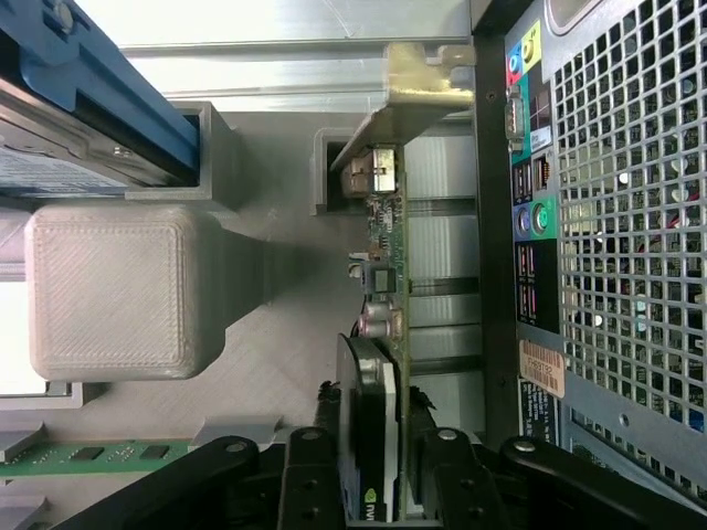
(1) Determine the distance from the spot at pixel (x=133, y=447) to the gpu at (x=388, y=320).
A: 306 millimeters
B: 665 millimeters
C: 65 millimeters
D: 141 millimeters
Solution: D: 141 millimeters
(2) I'm trying to tell which is farther from the camera, the spot at pixel (x=112, y=53) or the gpu at (x=388, y=320).
A: the spot at pixel (x=112, y=53)
B: the gpu at (x=388, y=320)
Solution: B: the gpu at (x=388, y=320)
(3) which one is more distant the spot at pixel (x=133, y=447) or the spot at pixel (x=192, y=364)
A: the spot at pixel (x=133, y=447)
B: the spot at pixel (x=192, y=364)
Solution: A: the spot at pixel (x=133, y=447)
(4) Which one is deeper in the image, the spot at pixel (x=92, y=30) or the spot at pixel (x=304, y=381)?
A: the spot at pixel (x=304, y=381)
B: the spot at pixel (x=92, y=30)
Solution: A: the spot at pixel (x=304, y=381)
(5) Depth to the spot at pixel (x=567, y=218), please.
A: 256 millimeters
B: 158 millimeters
Solution: B: 158 millimeters
